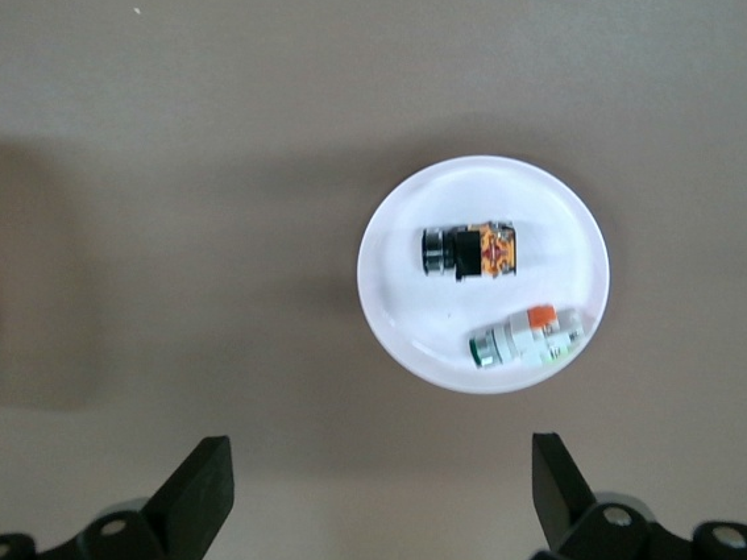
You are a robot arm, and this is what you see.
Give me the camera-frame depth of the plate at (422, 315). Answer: 0.411 meters
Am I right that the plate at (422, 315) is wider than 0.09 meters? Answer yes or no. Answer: yes
